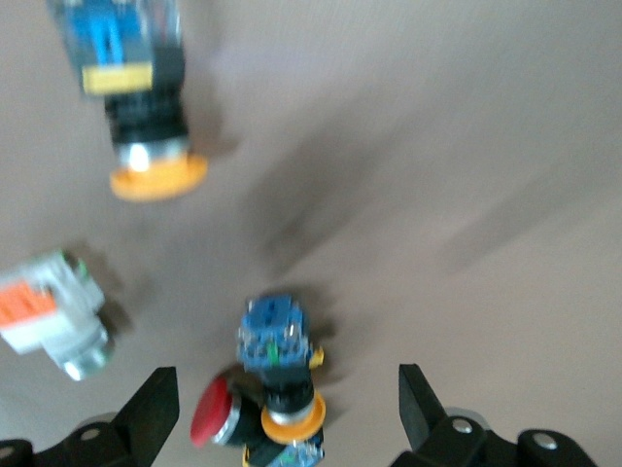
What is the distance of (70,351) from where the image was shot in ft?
0.626

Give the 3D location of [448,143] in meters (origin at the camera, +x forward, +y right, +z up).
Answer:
(0.170, 0.061, 0.041)

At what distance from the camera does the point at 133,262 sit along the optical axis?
20.0 cm

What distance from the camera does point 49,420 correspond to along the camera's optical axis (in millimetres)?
257

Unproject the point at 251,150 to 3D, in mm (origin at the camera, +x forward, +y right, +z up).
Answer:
(172, -28, 39)

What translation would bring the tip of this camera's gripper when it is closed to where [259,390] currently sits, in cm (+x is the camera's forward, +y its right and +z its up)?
(7.9, -2.4, -4.1)

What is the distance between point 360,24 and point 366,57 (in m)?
0.013

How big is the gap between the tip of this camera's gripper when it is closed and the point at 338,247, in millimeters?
66

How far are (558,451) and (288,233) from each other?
135mm

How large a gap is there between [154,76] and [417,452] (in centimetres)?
13.7

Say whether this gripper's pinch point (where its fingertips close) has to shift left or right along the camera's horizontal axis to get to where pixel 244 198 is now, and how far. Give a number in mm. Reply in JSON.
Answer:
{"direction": "left", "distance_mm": 23}

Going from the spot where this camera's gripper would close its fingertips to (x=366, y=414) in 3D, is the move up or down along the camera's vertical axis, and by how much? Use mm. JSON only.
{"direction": "down", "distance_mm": 63}

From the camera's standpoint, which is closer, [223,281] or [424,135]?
[424,135]

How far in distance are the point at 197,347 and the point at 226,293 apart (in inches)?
1.82

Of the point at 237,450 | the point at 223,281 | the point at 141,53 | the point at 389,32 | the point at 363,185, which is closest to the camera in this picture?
the point at 141,53

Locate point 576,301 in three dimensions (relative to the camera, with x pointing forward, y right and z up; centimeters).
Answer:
(21.0, 14.8, -3.7)

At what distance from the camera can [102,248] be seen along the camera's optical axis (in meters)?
0.196

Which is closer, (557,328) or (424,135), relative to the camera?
(424,135)

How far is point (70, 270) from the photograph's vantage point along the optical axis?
0.621 feet

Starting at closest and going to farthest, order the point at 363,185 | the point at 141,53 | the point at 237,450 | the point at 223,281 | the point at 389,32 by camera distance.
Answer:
the point at 141,53 → the point at 389,32 → the point at 363,185 → the point at 223,281 → the point at 237,450

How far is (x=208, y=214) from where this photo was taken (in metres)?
0.187

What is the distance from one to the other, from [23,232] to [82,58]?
0.116 meters

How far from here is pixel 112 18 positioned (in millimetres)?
118

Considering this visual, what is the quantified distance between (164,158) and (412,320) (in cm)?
15.7

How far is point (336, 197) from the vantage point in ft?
0.599

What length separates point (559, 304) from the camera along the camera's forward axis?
0.691ft

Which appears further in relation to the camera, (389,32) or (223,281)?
(223,281)
